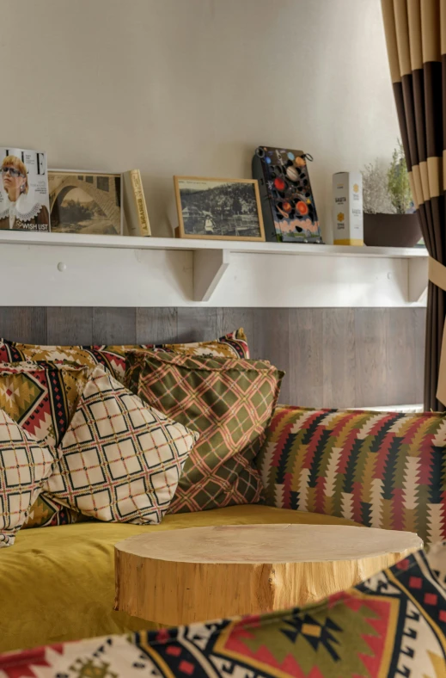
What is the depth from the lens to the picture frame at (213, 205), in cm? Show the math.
Edges: (176, 207), (261, 210)
Actual span parallel to the image plane ~ 28.7 cm
Span in the image = sqrt((261 - 176)**2 + (210 - 207)**2) = 85 px
Focal length ~ 730 px
Depth = focal length * actual span / span in the image = 730 * 28.7 / 85 = 246.5 cm
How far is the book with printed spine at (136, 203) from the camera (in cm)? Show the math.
Edges: (128, 170), (140, 236)
Actual span parallel to the image plane ~ 20.8 cm
Span in the image = sqrt((140 - 128)**2 + (236 - 170)**2) = 67 px
Depth = focal length * actual span / span in the image = 730 * 20.8 / 67 = 226.6 cm
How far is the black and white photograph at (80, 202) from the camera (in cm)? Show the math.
Edges: (49, 202), (121, 202)
Actual span parallel to the image plane ~ 22.5 cm
Span in the image = 121 - 49 = 72 px
Depth = focal length * actual span / span in the image = 730 * 22.5 / 72 = 228.1 cm
